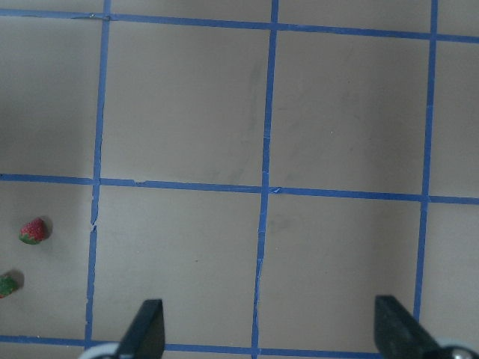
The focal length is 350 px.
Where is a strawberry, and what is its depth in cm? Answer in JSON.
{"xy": [34, 231], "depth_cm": 47.5}
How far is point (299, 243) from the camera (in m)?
0.508
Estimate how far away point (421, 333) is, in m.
0.114
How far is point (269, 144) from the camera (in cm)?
50.6
